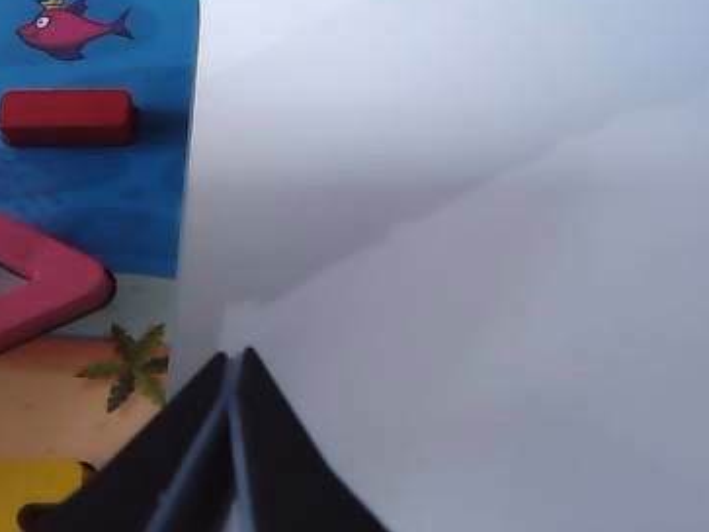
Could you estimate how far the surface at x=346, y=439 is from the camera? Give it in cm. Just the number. 22
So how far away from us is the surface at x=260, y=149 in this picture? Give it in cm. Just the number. 30
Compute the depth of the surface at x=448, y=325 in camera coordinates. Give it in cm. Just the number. 25
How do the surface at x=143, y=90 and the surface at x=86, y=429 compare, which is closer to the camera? surface at x=86, y=429
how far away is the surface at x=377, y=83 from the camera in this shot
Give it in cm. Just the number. 33
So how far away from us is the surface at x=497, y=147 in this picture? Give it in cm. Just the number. 30
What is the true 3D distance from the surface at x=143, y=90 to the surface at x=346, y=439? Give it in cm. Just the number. 10
